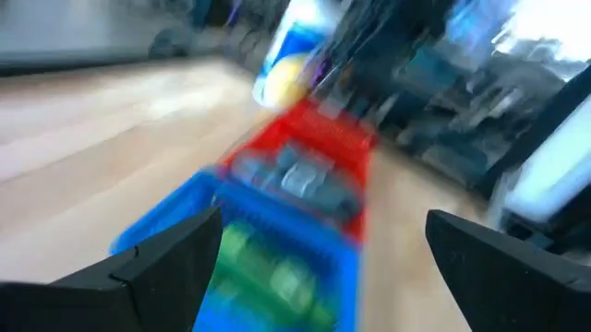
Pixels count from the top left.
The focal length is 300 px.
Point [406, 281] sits 284 mm from the camera.
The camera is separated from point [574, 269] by 64 mm.
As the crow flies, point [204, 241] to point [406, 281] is 250 mm.
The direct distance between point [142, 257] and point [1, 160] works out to 243 mm.
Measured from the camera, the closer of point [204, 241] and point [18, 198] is point [204, 241].
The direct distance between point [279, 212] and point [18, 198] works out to 183 mm.
